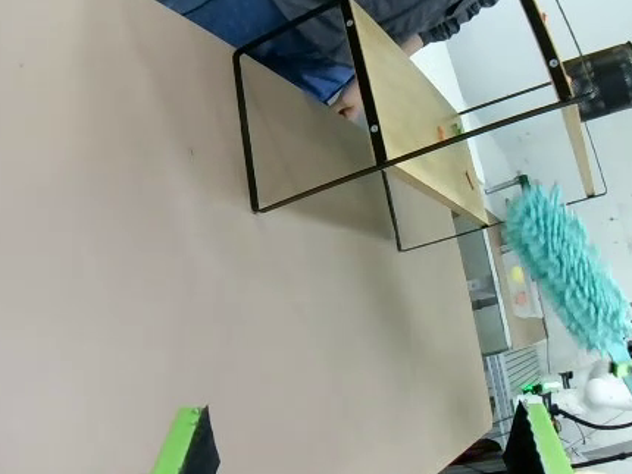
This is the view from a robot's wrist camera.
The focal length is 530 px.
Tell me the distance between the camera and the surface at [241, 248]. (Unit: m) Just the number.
0.533

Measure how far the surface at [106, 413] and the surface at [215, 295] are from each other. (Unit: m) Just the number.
0.164

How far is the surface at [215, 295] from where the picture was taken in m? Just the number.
0.480

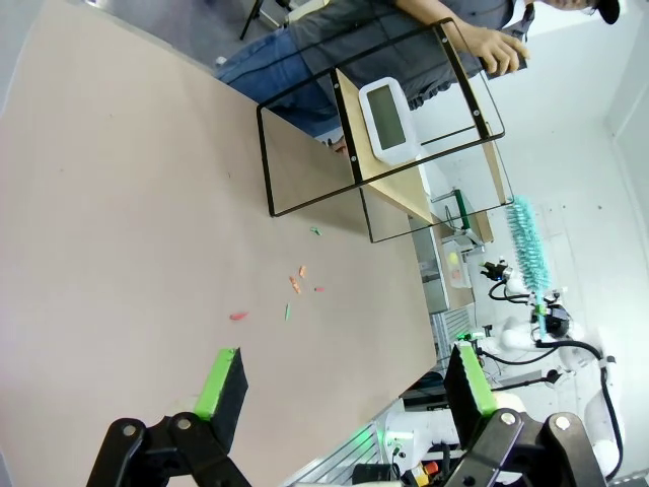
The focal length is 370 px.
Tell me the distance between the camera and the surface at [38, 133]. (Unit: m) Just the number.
0.260

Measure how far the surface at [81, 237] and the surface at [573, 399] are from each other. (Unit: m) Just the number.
3.943

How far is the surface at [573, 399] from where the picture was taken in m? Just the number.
2.796

